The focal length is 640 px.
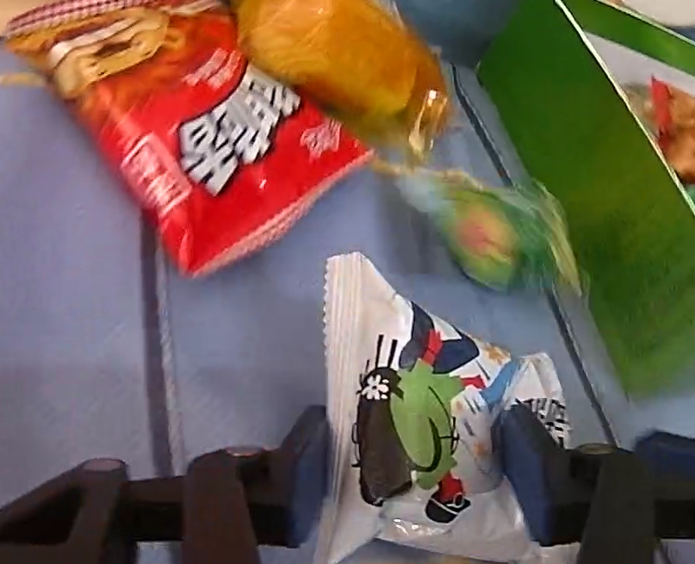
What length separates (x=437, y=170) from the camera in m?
0.265

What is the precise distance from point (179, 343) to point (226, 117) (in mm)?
73

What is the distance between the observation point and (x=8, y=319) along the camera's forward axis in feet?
0.488

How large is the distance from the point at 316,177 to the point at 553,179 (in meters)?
0.127

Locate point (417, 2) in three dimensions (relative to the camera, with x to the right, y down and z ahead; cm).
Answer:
(3.4, -14.8, 31.5)

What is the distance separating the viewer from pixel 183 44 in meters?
0.199

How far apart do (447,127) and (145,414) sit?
0.642 feet

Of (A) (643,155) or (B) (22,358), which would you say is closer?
(B) (22,358)

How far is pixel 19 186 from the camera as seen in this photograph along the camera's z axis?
0.565 feet

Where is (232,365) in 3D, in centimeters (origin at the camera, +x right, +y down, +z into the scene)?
(-3.2, 2.3, 17.3)

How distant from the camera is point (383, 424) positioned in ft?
0.432

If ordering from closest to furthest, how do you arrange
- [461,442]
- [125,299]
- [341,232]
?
1. [461,442]
2. [125,299]
3. [341,232]

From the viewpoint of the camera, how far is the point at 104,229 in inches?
7.05

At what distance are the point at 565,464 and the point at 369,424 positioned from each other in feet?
0.143

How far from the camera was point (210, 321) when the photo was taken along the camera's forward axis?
179mm

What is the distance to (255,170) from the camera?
0.201 m

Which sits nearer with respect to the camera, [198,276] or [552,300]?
[198,276]
